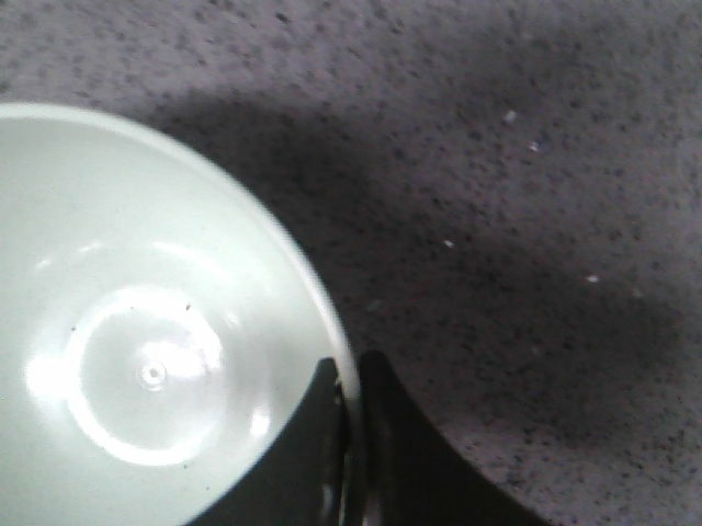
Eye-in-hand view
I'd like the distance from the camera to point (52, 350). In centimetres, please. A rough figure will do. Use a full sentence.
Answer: Point (52, 350) has a depth from the camera of 15 cm.
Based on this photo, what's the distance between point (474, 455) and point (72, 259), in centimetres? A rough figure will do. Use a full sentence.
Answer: Between point (474, 455) and point (72, 259), the distance is 13 cm.
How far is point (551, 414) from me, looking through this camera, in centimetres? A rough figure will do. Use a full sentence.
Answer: The camera sees point (551, 414) at a depth of 17 cm.
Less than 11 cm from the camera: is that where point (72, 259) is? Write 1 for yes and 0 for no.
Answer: 0
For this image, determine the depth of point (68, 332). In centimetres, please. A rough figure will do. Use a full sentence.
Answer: Seen from the camera, point (68, 332) lies at a depth of 15 cm.
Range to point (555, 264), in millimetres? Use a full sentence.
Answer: Measured from the camera, point (555, 264) is 169 mm away.
